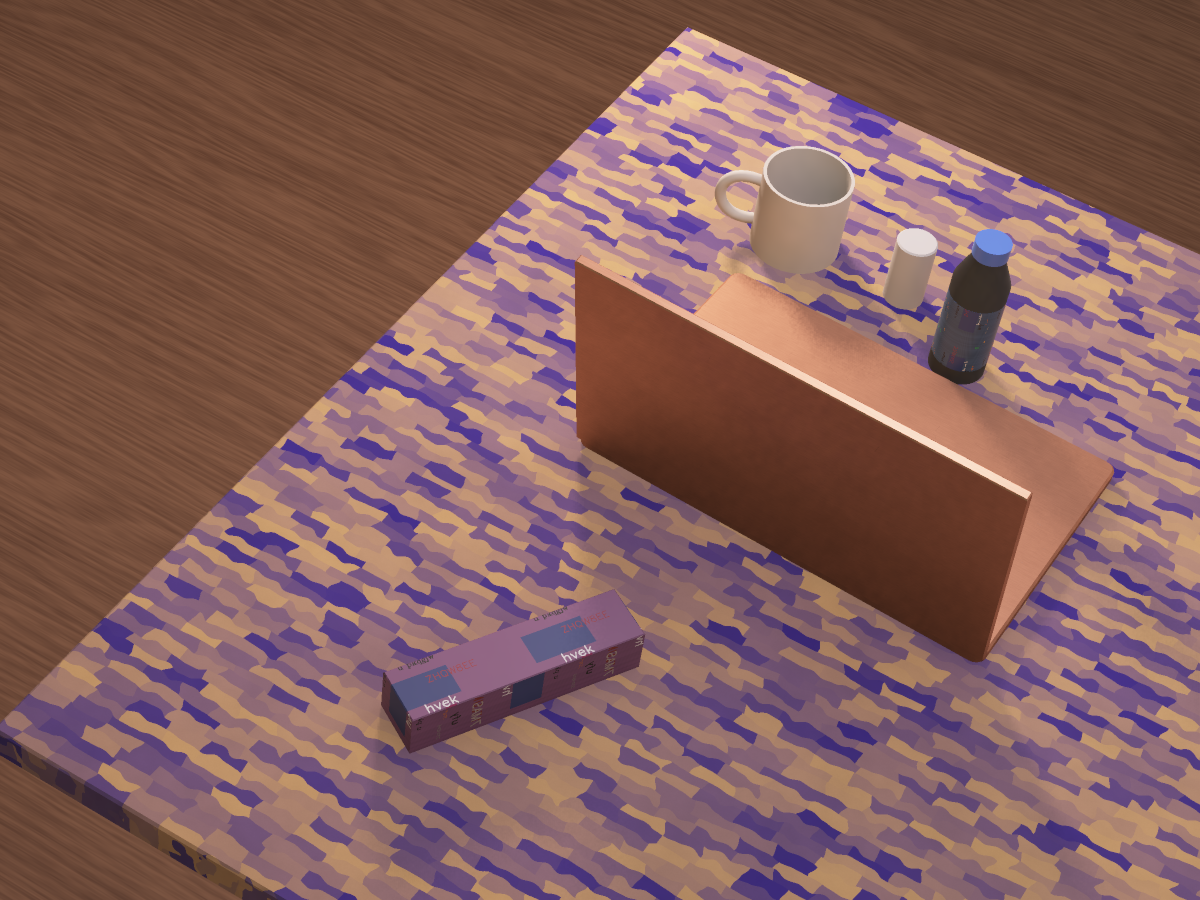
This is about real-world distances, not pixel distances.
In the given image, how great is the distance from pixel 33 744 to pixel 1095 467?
84.6 cm

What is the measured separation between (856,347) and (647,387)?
0.919 ft

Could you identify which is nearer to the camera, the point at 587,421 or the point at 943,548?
the point at 943,548

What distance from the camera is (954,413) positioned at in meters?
1.909

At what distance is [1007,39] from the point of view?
12.062 ft

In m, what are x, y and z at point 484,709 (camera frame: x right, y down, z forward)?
(-0.080, 0.180, 1.649)

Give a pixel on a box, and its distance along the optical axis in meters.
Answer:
[511, 670], 1.651 meters

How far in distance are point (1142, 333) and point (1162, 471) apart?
6.28 inches

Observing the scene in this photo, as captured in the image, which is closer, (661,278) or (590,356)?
(590,356)

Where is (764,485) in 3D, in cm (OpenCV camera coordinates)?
(12.1, 2.6, 173.9)

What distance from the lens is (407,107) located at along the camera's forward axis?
11.182 ft

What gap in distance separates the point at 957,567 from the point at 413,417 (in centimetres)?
45.4

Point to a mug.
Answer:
(795,208)

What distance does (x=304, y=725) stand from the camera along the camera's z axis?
164.8 cm

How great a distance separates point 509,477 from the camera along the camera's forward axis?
1826mm

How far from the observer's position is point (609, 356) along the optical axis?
1.734 meters

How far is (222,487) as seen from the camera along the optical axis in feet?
9.461

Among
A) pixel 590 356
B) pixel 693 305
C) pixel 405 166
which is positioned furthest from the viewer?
pixel 405 166

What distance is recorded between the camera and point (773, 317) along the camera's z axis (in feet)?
6.438
